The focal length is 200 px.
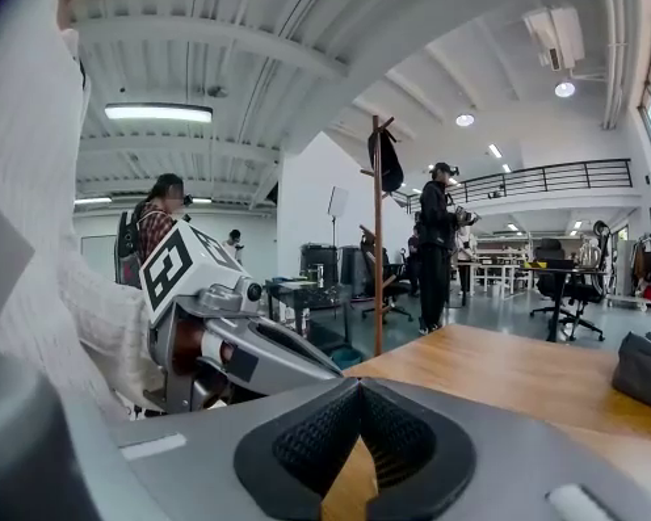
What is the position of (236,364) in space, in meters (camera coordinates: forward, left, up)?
(0.125, 0.063, -0.070)

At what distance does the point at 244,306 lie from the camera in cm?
18.7

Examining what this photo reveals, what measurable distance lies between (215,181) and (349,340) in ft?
14.26

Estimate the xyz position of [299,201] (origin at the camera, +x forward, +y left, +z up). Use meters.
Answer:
(3.051, 0.404, 0.908)

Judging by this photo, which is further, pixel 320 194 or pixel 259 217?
pixel 259 217

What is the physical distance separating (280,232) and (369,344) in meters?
1.98

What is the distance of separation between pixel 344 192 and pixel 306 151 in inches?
41.17

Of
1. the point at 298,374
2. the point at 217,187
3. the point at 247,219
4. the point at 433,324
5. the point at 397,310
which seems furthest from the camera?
the point at 247,219

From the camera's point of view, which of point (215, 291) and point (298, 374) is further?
point (215, 291)

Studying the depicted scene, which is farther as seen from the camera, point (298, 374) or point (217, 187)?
point (217, 187)

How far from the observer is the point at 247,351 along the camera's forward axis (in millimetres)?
127

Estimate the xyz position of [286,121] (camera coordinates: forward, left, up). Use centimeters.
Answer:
(240.6, 56.4, 184.3)

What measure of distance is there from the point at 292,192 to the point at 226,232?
2708 mm

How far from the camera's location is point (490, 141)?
4086mm

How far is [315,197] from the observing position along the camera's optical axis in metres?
3.25

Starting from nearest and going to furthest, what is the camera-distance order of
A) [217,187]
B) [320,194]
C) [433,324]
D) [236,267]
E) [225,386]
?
1. [225,386]
2. [236,267]
3. [433,324]
4. [320,194]
5. [217,187]

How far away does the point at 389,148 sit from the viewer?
33.10 inches

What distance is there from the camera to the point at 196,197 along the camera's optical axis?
4378 mm

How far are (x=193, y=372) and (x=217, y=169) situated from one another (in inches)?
173.79

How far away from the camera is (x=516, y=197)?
12.700ft

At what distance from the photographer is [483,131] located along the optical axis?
159.67 inches

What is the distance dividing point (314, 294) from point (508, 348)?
1236mm

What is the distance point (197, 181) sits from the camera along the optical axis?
12.694 feet
